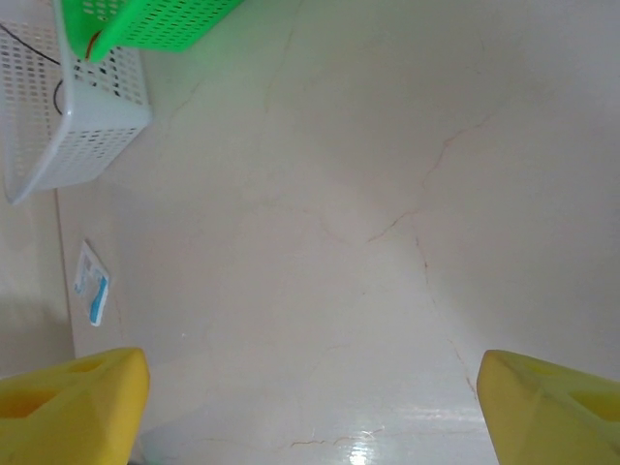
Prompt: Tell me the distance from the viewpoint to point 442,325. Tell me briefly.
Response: Point 442,325 sits 23.3 centimetres from the camera.

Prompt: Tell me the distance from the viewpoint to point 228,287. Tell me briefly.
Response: Point 228,287 sits 37.0 centimetres from the camera.

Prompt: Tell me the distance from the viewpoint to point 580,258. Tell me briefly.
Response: Point 580,258 sits 18.7 centimetres from the camera.

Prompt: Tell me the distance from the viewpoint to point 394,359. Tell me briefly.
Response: Point 394,359 sits 25.5 centimetres from the camera.

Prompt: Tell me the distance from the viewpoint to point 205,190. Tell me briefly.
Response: Point 205,190 sits 38.8 centimetres from the camera.

